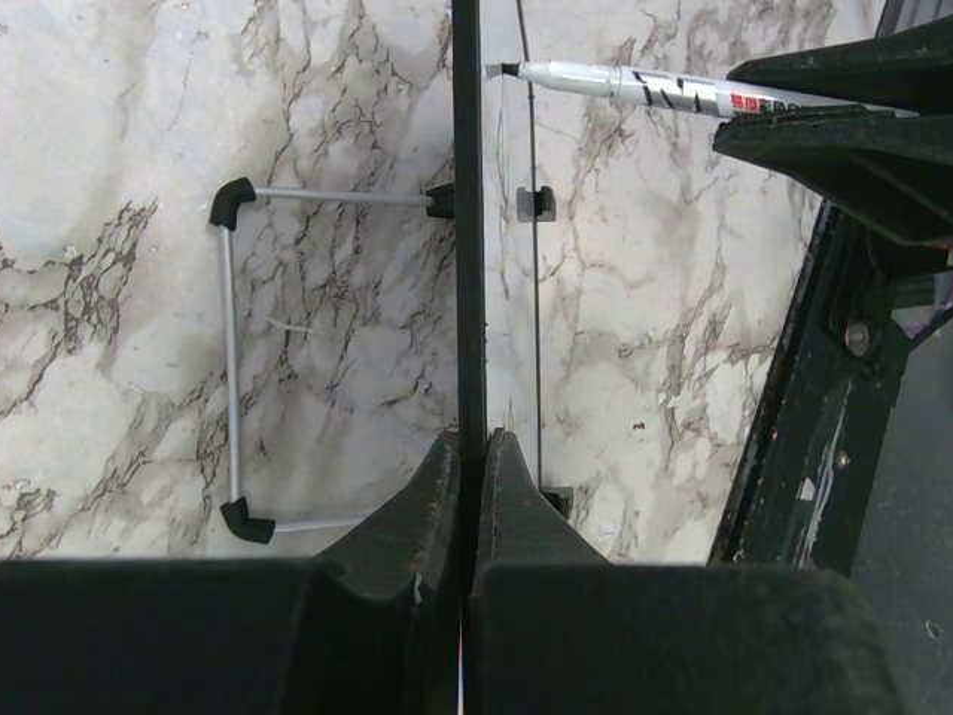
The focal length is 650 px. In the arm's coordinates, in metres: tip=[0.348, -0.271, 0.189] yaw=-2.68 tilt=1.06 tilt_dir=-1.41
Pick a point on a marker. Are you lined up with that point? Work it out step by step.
Marker: at (715, 97)
Where the gripper would land if lowered vertically: (316, 442)
Error right in the image ≈ 0.070 m
Error up in the image ≈ 0.099 m
Image right, in the arm's axes = (cos(yaw), sin(yaw)) = (cos(-2.68), sin(-2.68)) = (-0.895, -0.445)
Image up, in the arm's axes = (-sin(yaw), cos(yaw)) = (0.445, -0.895)
Move = error right × image right + error up × image up = 0.070 × (-0.895, -0.445) + 0.099 × (0.445, -0.895) = (-0.019, -0.120) m
New position = tip + move = (0.348, -0.271) + (-0.019, -0.120) = (0.329, -0.391) m
Length of the move = √((-0.019)² + (-0.120)²) = 0.121 m
Lined up (within 0.02 m)? 0.121 ≥ 0.02, so no
